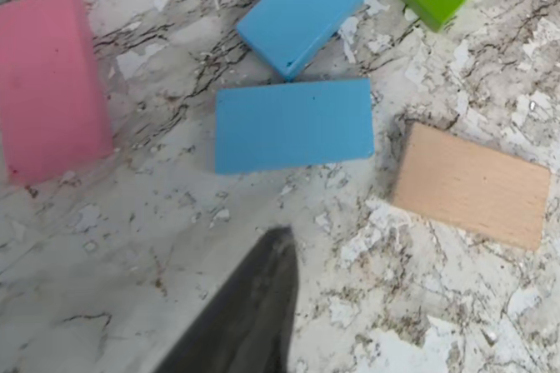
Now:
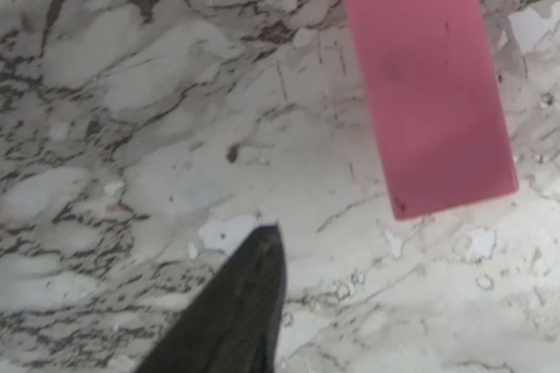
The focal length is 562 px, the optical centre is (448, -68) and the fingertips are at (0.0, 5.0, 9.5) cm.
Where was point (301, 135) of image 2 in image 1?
out of view
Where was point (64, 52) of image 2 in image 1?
out of view
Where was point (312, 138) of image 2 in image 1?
out of view
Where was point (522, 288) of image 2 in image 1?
[119, 245]
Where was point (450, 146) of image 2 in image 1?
[59, 133]
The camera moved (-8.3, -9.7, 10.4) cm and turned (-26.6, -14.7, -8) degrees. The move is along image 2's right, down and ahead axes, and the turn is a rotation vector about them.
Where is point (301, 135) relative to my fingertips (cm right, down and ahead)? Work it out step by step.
In image 1: out of view, so can't triangulate
Depth ≈ 13.8 cm
Right of the camera ≈ -3.6 cm
Down from the camera ≈ 4.7 cm
Offset = (right, down, depth) − fingertips = (-3.6, 4.7, 13.8) − (0.0, 5.0, 9.5) = (-3.6, -0.3, 4.3) cm
Is that point where the fingertips would close? no
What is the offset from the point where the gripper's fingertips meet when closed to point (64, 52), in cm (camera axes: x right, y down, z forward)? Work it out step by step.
In image 1: out of view, so can't triangulate
Depth ≈ 13.8 cm
Right of the camera ≈ -9.5 cm
Down from the camera ≈ 2.8 cm
Offset = (right, down, depth) − fingertips = (-9.5, 2.8, 13.8) − (0.0, 5.0, 9.5) = (-9.5, -2.2, 4.3) cm
Is that point where the fingertips would close? no
